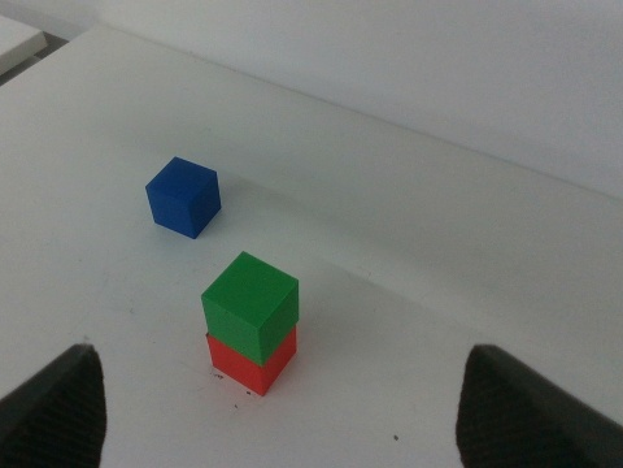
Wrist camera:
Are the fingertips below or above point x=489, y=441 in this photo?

Above.

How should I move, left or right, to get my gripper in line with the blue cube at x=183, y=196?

Left.

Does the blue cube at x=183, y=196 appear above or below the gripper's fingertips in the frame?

Above.

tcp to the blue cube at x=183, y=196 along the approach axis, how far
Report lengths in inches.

16.4 inches.

